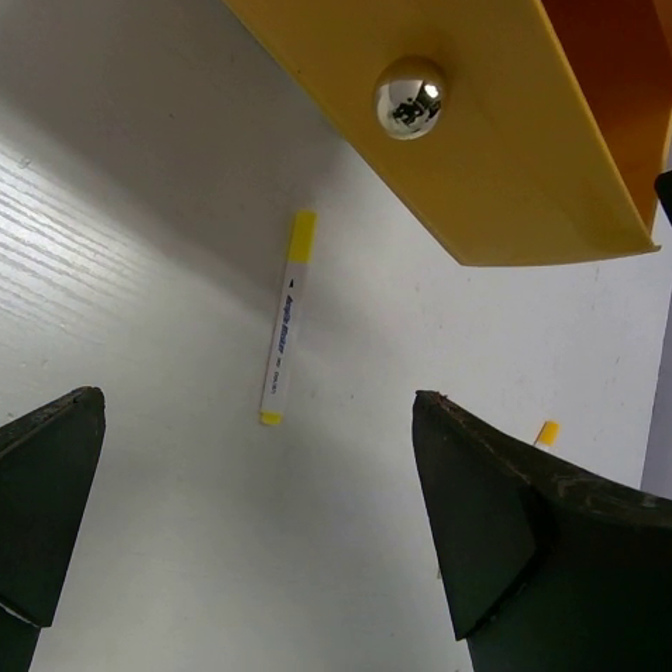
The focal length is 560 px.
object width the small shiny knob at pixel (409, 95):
0.020 metres
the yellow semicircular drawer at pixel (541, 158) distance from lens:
0.176 metres
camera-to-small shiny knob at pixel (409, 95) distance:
0.159 metres
